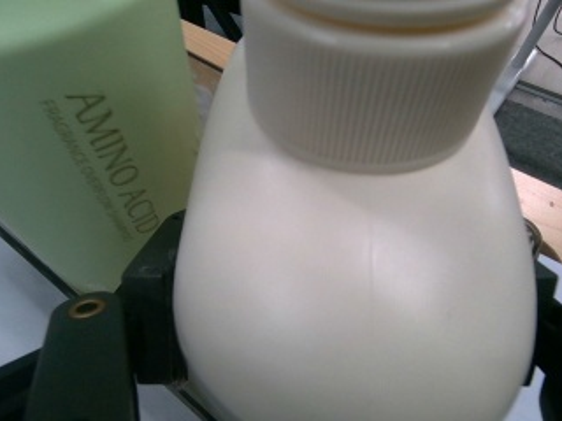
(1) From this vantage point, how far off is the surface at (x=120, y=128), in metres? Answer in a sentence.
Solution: The surface at (x=120, y=128) lies at roughly 0.097 metres from the camera.
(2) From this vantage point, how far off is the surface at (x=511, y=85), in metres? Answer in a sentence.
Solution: The surface at (x=511, y=85) lies at roughly 1.315 metres from the camera.
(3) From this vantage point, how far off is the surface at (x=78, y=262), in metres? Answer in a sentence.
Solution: The surface at (x=78, y=262) lies at roughly 0.121 metres from the camera.
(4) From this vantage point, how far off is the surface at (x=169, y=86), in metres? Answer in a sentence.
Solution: The surface at (x=169, y=86) lies at roughly 0.104 metres from the camera.
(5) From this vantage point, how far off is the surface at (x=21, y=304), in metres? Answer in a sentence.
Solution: The surface at (x=21, y=304) lies at roughly 0.232 metres from the camera.
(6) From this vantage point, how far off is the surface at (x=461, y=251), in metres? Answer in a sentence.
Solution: The surface at (x=461, y=251) lies at roughly 0.061 metres from the camera.
